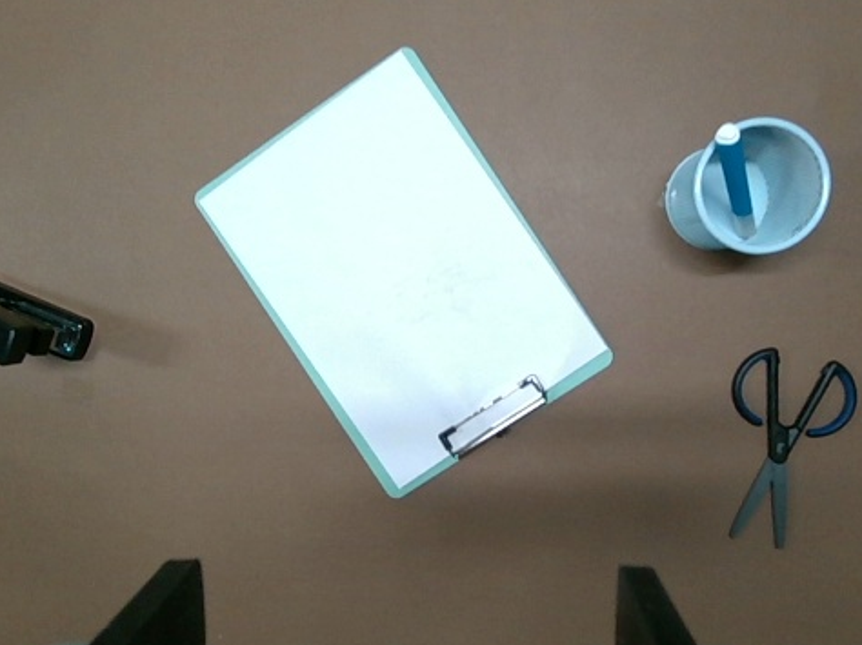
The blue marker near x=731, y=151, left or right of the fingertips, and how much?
About 18.9 cm right.
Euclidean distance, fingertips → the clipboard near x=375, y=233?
Around 44.6 cm, I'd say.
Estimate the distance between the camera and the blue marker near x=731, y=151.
The blue marker near x=731, y=151 sits about 45.6 cm away.
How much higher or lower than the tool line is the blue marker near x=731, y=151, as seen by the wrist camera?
Around 13.9 cm up, I think.
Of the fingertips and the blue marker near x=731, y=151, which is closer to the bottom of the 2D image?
The fingertips are nearer the bottom of the 2D image than the blue marker near x=731, y=151.
